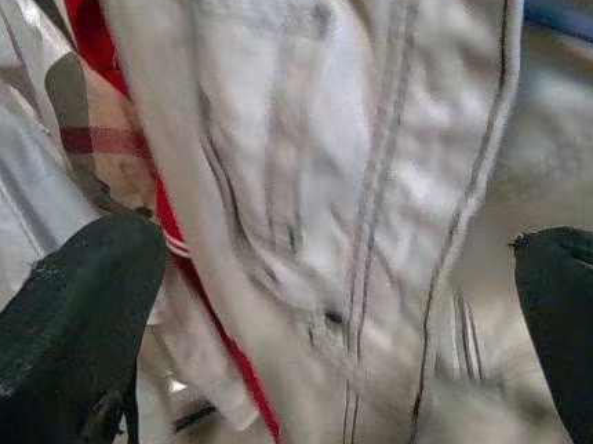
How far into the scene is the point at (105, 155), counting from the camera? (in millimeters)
Looks like 343mm.
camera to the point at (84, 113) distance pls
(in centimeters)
About 33.3cm.
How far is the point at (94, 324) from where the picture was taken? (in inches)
Somewhere near 2.8in.
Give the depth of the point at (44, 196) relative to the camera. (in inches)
Close to 16.3in.
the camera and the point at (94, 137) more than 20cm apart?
Yep.
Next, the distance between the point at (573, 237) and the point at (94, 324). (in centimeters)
Looks like 7.4cm.
